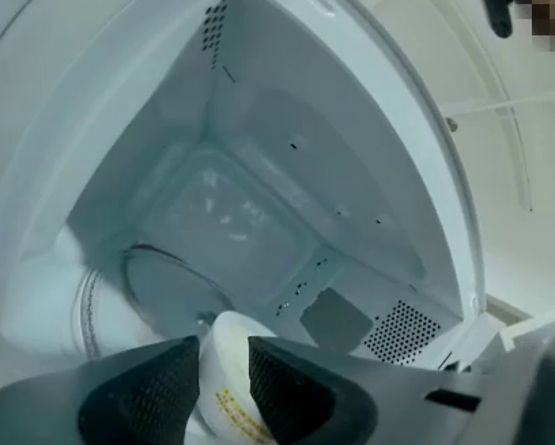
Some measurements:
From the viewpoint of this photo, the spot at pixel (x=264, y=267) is three hundred fifty-six millimetres away.
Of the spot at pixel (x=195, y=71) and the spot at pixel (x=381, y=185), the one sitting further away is the spot at pixel (x=381, y=185).
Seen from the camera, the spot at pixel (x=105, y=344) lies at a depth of seventy-four millimetres.
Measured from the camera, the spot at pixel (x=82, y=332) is sixty-eight millimetres away.
